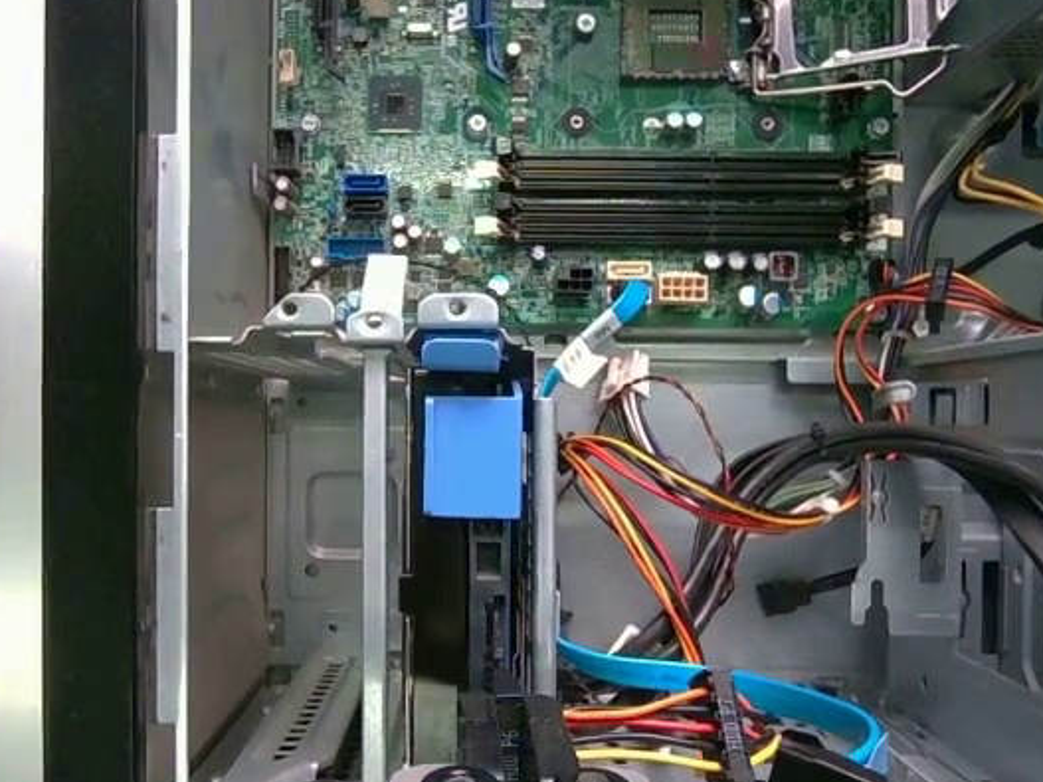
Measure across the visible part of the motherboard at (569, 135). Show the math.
Actual size ≈ 24.4 cm
Endpoints: (274, 135), (893, 135)
Size in pixels = 893 - 274 = 619 px
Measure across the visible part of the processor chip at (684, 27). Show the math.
Actual size ≈ 4.1 cm
Endpoints: (622, 27), (727, 27)
Size in pixels = 727 - 622 = 105 px
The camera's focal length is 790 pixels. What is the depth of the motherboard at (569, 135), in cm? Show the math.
Distance = focal length × actual size / size in pixels = 790 × 24.4 / 619 = 31.1 cm
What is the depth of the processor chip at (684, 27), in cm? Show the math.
Distance = focal length × actual size / size in pixels = 790 × 4.1 / 105 = 30.8 cm
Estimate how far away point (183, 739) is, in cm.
16.2
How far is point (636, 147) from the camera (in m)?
0.308
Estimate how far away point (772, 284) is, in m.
0.306
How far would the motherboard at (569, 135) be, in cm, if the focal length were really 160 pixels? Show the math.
Distance = focal length × actual size / size in pixels = 160 × 24.4 / 619 = 6.3 cm
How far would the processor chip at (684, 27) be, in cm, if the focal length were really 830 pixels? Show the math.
Distance = focal length × actual size / size in pixels = 830 × 4.1 / 105 = 32.4 cm
